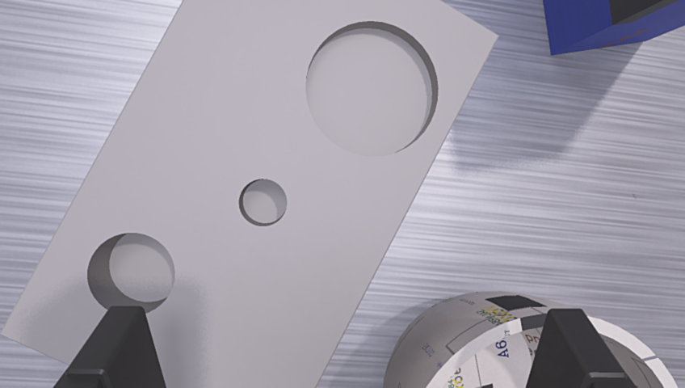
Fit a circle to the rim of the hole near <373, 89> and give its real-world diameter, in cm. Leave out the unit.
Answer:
3.4
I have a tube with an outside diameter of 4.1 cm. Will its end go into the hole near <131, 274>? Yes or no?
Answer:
No
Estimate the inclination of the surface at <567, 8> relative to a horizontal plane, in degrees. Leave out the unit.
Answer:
90
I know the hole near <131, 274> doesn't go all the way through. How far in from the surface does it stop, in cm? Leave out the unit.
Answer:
1.3
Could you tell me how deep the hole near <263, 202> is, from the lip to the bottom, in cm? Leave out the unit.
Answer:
0.9
